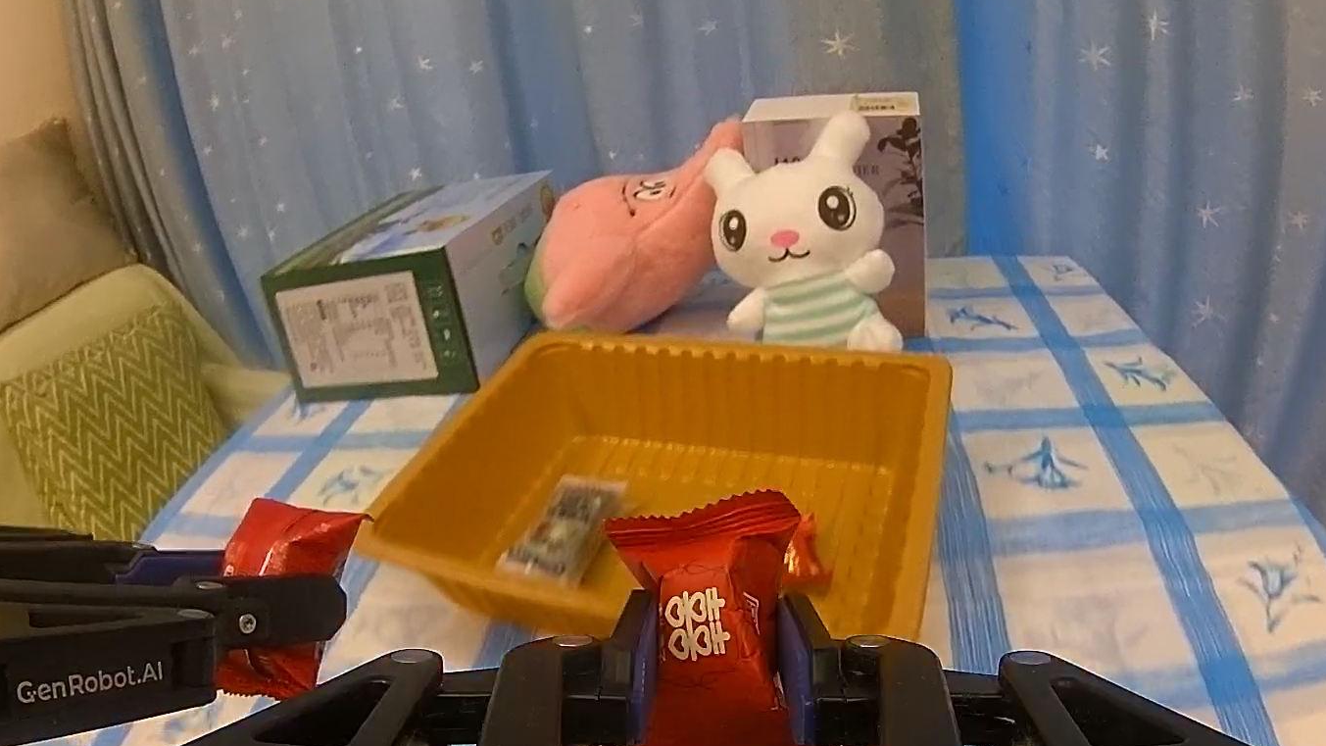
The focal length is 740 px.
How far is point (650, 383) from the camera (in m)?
0.462
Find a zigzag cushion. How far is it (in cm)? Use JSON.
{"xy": [118, 422], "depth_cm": 91.6}
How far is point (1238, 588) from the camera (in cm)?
30.9
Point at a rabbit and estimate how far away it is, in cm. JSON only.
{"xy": [798, 231], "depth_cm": 47.2}
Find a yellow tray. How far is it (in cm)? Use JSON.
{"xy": [689, 422], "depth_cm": 46.3}
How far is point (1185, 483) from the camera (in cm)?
38.0
